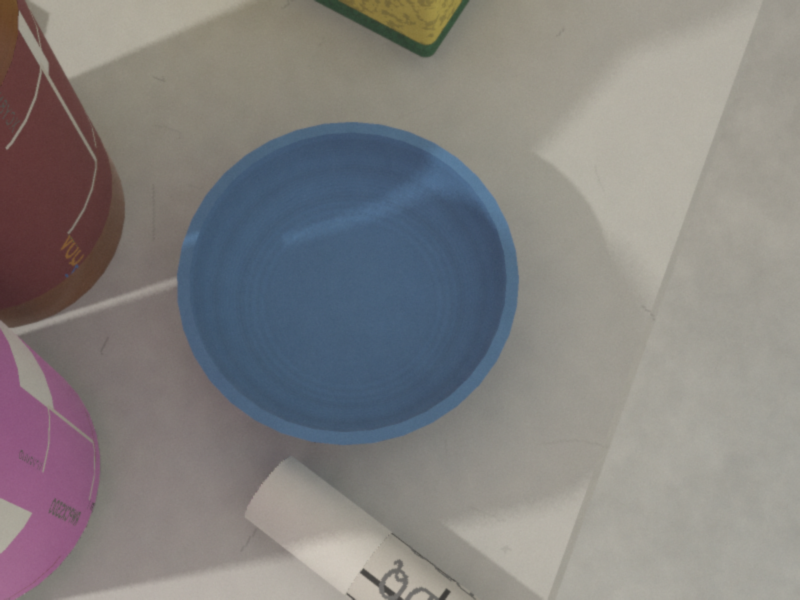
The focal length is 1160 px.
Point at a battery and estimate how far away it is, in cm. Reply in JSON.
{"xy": [344, 540], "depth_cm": 26.8}
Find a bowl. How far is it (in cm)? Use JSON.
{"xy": [347, 283], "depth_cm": 30.2}
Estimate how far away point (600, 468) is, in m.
0.293
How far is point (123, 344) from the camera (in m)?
0.301
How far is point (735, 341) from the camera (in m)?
1.260
